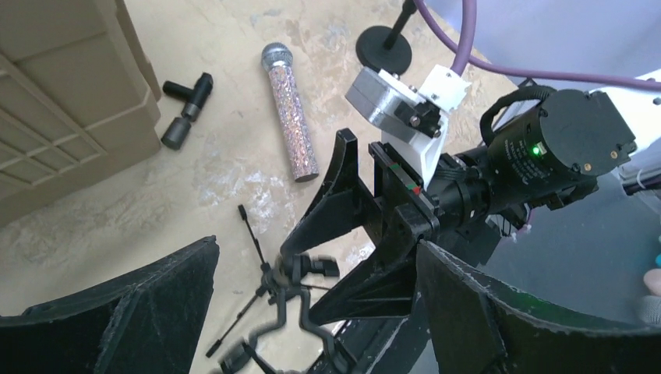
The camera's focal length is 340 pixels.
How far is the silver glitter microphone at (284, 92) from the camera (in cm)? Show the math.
Physical size ~ 22.8 cm
Endpoints: (273, 43), (304, 181)
Size in pixels = sqrt((304 - 273)**2 + (181 - 43)**2) = 141 px
Distance = focal length * physical size / size in pixels = 340 * 22.8 / 141 = 55.0 cm
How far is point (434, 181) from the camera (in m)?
0.25
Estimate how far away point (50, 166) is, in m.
0.25
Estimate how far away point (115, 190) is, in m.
0.45
